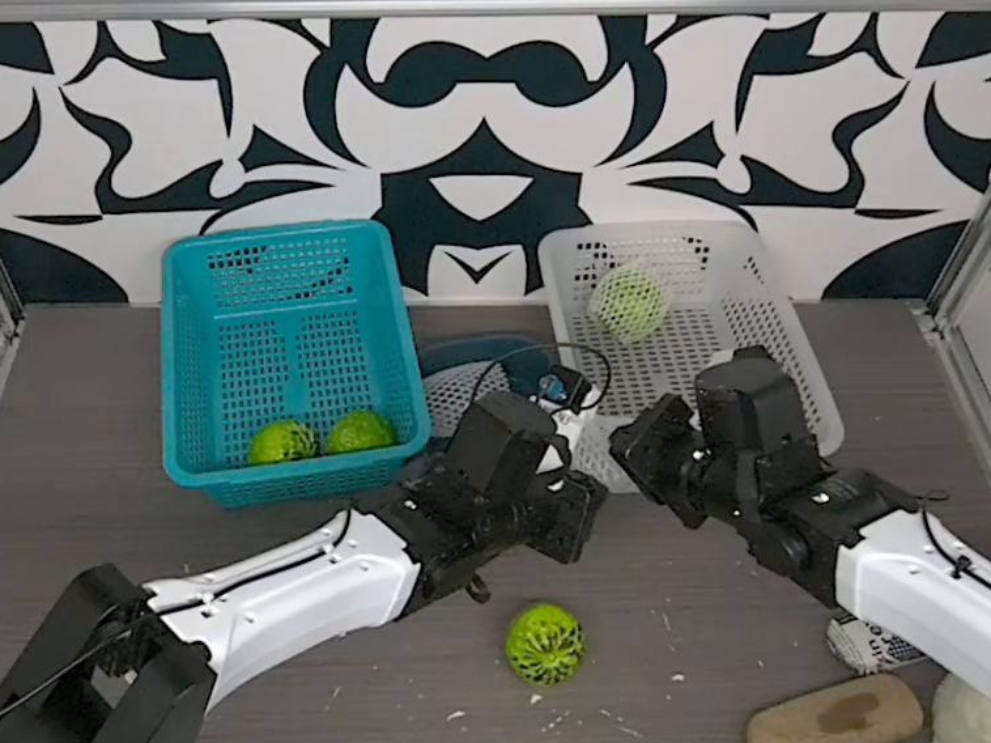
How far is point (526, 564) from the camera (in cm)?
79.1
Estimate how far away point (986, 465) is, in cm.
111.1
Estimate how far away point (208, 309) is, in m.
1.19
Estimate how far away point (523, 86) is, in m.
1.05
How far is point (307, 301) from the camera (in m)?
1.22
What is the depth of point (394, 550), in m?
0.61
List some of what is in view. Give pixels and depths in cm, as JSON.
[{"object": "green custard apple sleeved", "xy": [629, 305], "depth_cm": 113.1}, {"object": "green custard apple", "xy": [544, 646], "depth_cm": 88.0}, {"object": "white foam net sleeve", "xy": [629, 301], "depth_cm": 112.8}, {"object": "teal perforated plastic basket", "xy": [263, 326], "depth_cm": 120.1}, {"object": "tan sponge block", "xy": [789, 735], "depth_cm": 86.1}]
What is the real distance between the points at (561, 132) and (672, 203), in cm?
17.8
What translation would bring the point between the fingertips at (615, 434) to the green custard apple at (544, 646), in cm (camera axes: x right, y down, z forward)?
-6.0, 18.8, 1.3
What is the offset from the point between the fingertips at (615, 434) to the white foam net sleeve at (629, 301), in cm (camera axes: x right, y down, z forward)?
6.3, -14.5, 26.1
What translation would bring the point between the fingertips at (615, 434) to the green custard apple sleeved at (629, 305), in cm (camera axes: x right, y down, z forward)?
6.4, -14.1, 26.4
